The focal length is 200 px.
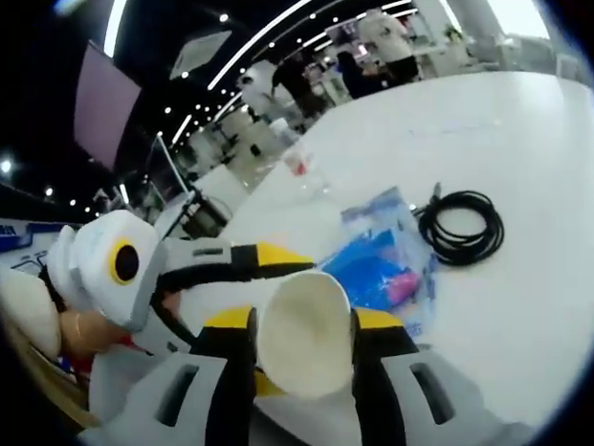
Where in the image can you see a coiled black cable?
[460, 230]

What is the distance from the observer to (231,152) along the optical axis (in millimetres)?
4645

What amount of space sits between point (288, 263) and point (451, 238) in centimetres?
19.0

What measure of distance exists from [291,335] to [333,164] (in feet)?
1.499

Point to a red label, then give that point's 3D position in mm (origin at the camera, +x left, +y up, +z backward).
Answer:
[297, 163], at (-2, 112, -368)

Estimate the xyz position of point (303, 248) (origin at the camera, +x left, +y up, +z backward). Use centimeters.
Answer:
(-1.1, -4.2, -33.2)

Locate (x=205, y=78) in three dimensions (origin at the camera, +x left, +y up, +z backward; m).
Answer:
(2.030, 3.157, -3.253)

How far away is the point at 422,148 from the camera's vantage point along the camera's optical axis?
32.9 centimetres

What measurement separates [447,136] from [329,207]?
0.984 ft

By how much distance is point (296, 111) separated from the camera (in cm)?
281.4

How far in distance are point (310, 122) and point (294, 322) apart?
326.7 centimetres

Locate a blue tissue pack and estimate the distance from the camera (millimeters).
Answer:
[374,268], 187 millimeters

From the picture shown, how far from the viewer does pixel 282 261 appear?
0.488ft

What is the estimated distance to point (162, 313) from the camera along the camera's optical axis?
0.398ft

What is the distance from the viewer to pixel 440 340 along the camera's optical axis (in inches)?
4.96

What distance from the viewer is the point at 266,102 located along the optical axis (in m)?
2.950

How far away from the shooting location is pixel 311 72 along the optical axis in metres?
2.730

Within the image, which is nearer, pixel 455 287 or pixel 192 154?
pixel 455 287

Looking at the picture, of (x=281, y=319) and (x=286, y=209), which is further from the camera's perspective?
(x=286, y=209)

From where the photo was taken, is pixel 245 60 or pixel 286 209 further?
pixel 245 60
